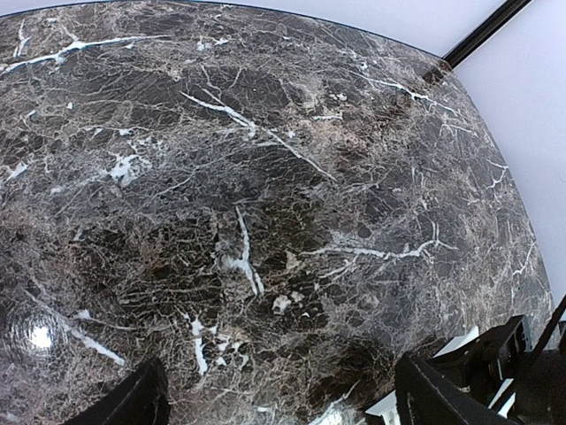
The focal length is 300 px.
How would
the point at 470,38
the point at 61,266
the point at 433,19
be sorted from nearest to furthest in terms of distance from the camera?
the point at 61,266 → the point at 433,19 → the point at 470,38

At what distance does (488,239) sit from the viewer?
0.381 metres

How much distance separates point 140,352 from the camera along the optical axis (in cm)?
17.3

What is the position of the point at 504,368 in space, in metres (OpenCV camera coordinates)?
(0.153, 0.104, 0.144)

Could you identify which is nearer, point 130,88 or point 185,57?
point 130,88

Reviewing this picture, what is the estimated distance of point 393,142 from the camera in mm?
356

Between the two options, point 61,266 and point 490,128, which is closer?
point 61,266

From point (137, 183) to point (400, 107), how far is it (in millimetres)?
363

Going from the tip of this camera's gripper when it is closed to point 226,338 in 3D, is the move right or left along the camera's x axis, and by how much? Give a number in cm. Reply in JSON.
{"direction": "left", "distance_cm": 3.7}

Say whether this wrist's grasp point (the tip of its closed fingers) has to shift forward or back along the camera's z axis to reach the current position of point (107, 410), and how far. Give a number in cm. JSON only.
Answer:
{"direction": "back", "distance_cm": 3.5}

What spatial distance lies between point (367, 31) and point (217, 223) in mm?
509

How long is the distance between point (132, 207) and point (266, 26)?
29.7cm

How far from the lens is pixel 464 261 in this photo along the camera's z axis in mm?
336

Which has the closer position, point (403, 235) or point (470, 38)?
point (403, 235)

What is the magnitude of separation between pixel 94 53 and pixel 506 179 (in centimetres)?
70.9

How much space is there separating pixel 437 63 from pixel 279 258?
60.9 cm

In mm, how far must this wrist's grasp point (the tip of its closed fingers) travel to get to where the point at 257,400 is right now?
127

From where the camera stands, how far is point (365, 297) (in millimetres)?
256

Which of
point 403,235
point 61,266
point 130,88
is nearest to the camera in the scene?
point 61,266

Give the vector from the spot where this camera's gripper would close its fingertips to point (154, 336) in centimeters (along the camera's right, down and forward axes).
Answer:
(-8.3, 2.8, 8.8)

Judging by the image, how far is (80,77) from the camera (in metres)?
0.221

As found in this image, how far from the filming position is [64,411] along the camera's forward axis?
0.135m

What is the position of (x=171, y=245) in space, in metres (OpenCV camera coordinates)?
(-0.075, 0.023, 0.208)

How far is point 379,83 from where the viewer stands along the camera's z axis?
1.309 feet

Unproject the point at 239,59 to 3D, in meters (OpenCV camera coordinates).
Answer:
(-0.040, -0.169, 0.303)

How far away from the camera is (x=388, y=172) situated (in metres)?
0.330

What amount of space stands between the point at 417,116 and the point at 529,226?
368 millimetres
